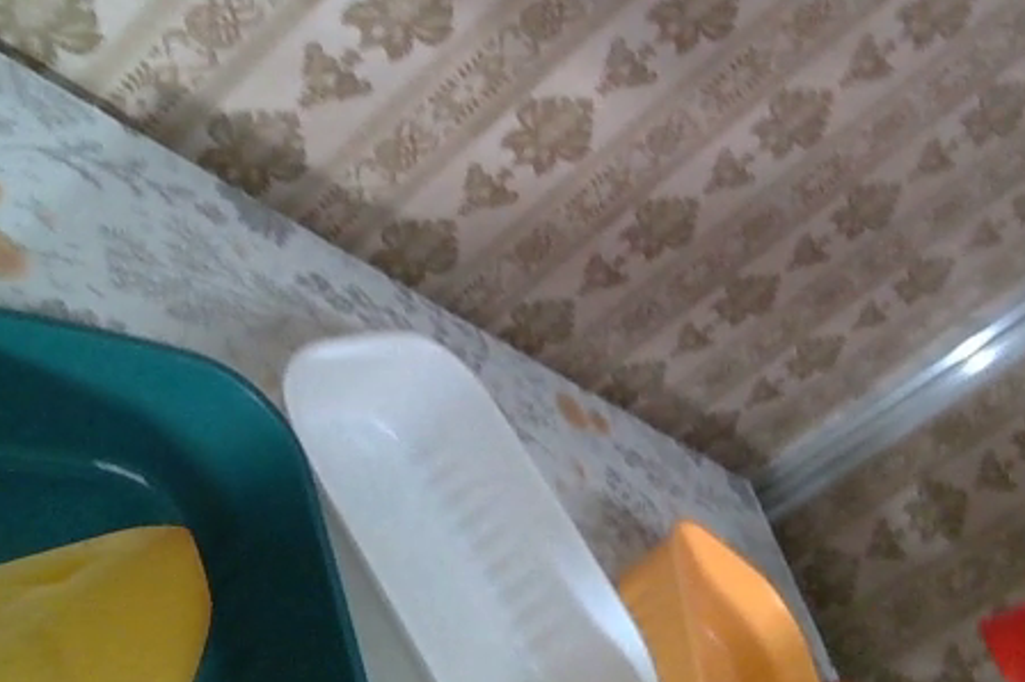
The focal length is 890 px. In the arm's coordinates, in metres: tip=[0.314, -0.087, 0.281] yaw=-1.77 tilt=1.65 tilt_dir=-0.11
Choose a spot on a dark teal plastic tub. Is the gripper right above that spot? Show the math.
Dark teal plastic tub: pixel (42, 431)
Where the gripper would land: below the image
Error right in the image ≈ -0.066 m
Error up in the image ≈ 0.209 m
Image right, in the arm's axes = (cos(yaw), sin(yaw)) = (cos(-1.77), sin(-1.77)) = (-0.198, -0.980)
Image up, in the arm's axes = (-sin(yaw), cos(yaw)) = (0.980, -0.198)
Move = error right * image right + error up * image up = -0.066 * (-0.198, -0.980) + 0.209 * (0.980, -0.198) = (0.218, 0.023) m
Target = tip + move = (0.314, -0.087) + (0.218, 0.023) = (0.532, -0.064) m
Distance to move = sqrt(0.218^2 + 0.023^2) = 0.219 m
Lined up (within 0.02 m)? 0.219 >= 0.02, so no
